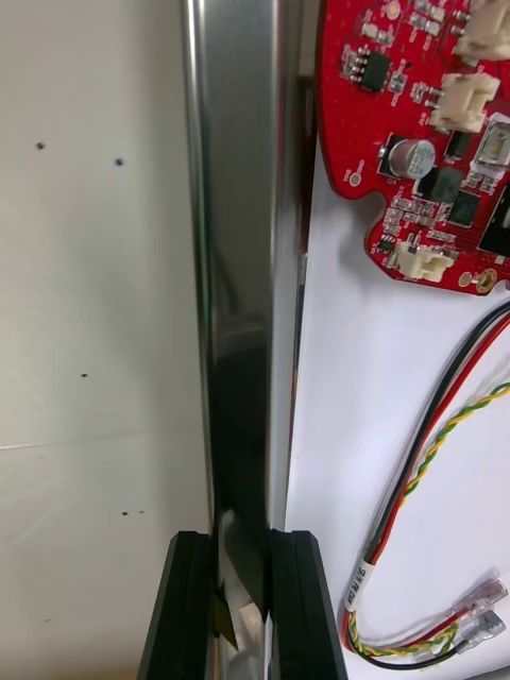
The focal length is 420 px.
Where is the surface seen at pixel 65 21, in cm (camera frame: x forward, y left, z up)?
(9.3, 4.0, 7.1)

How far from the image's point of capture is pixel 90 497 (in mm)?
151

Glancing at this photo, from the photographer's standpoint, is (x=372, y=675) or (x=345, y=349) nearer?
(x=345, y=349)

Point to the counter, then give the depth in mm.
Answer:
(96,319), 123 mm

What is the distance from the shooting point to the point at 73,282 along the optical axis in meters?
0.117

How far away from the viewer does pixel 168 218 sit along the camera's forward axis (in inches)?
4.42

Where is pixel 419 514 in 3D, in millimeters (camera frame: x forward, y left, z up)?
(167, -69, -70)

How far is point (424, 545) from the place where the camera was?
0.177 m

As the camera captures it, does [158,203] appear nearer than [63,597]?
Yes

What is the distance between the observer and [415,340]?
0.447 feet

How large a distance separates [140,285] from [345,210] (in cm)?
6.1

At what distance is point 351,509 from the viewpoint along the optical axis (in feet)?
0.540

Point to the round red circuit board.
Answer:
(425, 138)

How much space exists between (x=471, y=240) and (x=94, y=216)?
0.106 m

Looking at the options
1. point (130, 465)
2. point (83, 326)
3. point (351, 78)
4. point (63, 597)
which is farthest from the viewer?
point (63, 597)

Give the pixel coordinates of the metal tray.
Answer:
[239, 266]

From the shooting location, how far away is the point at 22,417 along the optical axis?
134mm

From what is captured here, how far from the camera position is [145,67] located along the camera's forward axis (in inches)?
3.83

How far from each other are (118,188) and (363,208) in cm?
6.7

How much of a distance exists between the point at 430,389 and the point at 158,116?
0.119m
